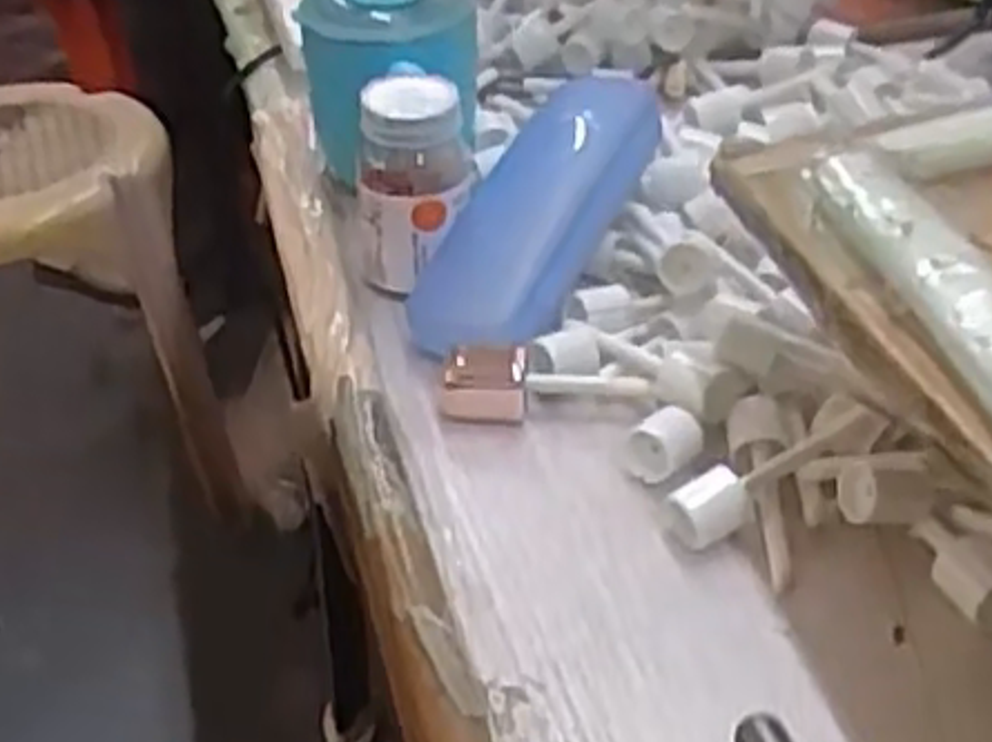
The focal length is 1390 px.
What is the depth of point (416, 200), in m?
0.534
